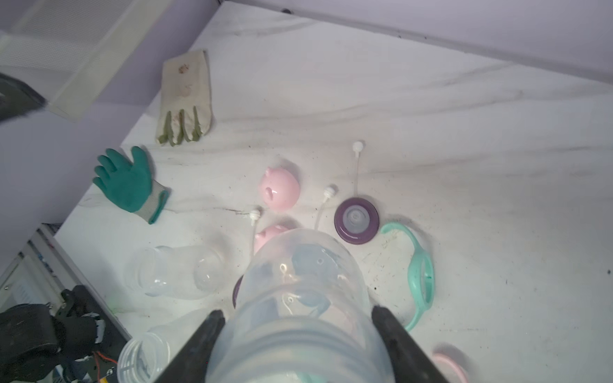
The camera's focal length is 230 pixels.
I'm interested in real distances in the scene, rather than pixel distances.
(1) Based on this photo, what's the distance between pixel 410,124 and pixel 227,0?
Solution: It's about 62.3 cm.
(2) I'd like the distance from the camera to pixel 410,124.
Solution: Looks like 41.2 cm.
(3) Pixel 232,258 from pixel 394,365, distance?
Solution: Around 37.3 cm.
